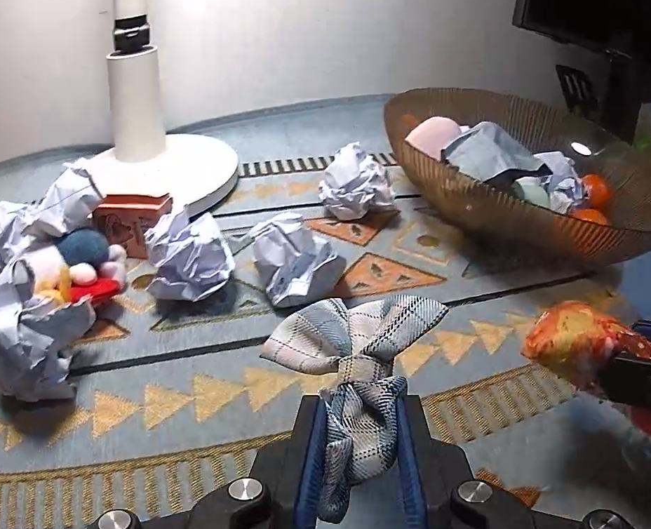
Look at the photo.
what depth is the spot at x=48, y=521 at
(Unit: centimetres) 13.4 cm
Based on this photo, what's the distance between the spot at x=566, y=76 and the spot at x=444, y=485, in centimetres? 57.5 cm
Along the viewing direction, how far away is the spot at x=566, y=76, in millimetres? 471 mm
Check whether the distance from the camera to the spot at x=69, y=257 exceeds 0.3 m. no
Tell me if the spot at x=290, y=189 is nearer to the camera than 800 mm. yes
